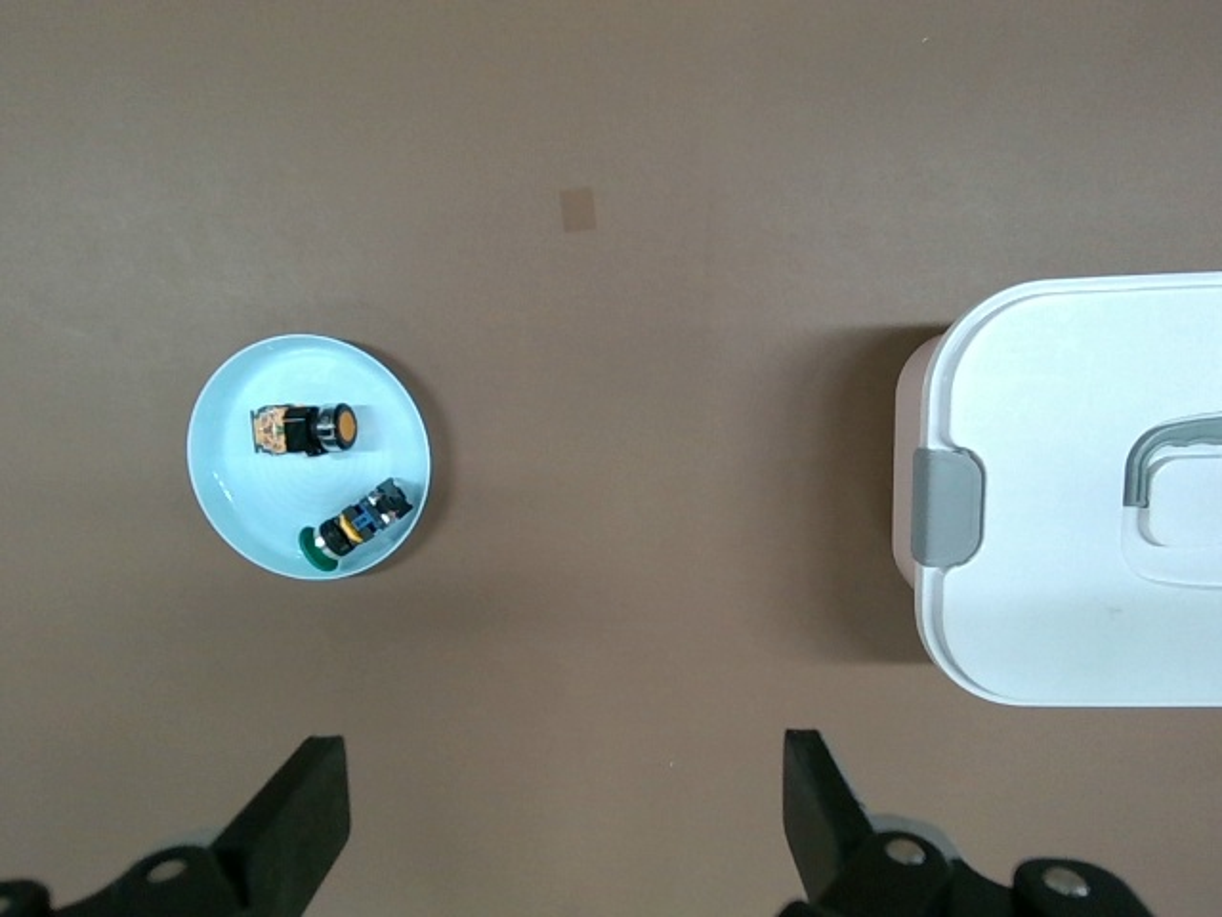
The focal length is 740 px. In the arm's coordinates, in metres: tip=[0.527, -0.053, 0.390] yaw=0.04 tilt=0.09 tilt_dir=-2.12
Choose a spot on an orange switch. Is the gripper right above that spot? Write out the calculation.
Orange switch: pixel (304, 426)
Where the gripper would land: (630, 462)
Gap right in the image ≈ -0.233 m
Gap up in the image ≈ 0.035 m
Image right, in the arm's axes = (cos(yaw), sin(yaw)) = (cos(0.04), sin(0.04)) = (0.999, 0.040)
Image up, in the arm's axes = (-sin(yaw), cos(yaw)) = (-0.040, 0.999)
Move = gap right × image right + gap up × image up = -0.233 × (0.999, 0.040) + 0.035 × (-0.040, 0.999) = (-0.234, 0.026) m
New position = tip + move = (0.527, -0.053) + (-0.234, 0.026) = (0.293, -0.027) m
Length of the move = √((-0.234)² + 0.026²) = 0.235 m
Lined up (within 0.02 m)? 0.235 ≥ 0.02, so no
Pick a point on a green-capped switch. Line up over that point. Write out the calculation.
Green-capped switch: pixel (356, 530)
Where the gripper would land: (630, 462)
Gap right in the image ≈ -0.199 m
Gap up in the image ≈ -0.040 m
Image right, in the arm's axes = (cos(yaw), sin(yaw)) = (cos(0.04), sin(0.04)) = (0.999, 0.040)
Image up, in the arm's axes = (-sin(yaw), cos(yaw)) = (-0.040, 0.999)
Move = gap right × image right + gap up × image up = -0.199 × (0.999, 0.040) + (-0.040) × (-0.040, 0.999) = (-0.197, -0.048) m
New position = tip + move = (0.527, -0.053) + (-0.197, -0.048) = (0.330, -0.101) m
Length of the move = √((-0.197)² + (-0.048)²) = 0.203 m
Already lined up (within 0.02 m)? 0.203 ≥ 0.02, so no
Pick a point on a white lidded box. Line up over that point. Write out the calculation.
White lidded box: pixel (1091, 497)
Where the gripper would land: (630, 462)
Gap right in the image ≈ 0.253 m
Gap up in the image ≈ 0.003 m
Image right, in the arm's axes = (cos(yaw), sin(yaw)) = (cos(0.04), sin(0.04)) = (0.999, 0.040)
Image up, in the arm's axes = (-sin(yaw), cos(yaw)) = (-0.040, 0.999)
Move = gap right × image right + gap up × image up = 0.253 × (0.999, 0.040) + 0.003 × (-0.040, 0.999) = (0.253, 0.013) m
New position = tip + move = (0.527, -0.053) + (0.253, 0.013) = (0.780, -0.040) m
Length of the move = √(0.253² + 0.013²) = 0.253 m
Already lined up (within 0.02 m)? 0.253 ≥ 0.02, so no
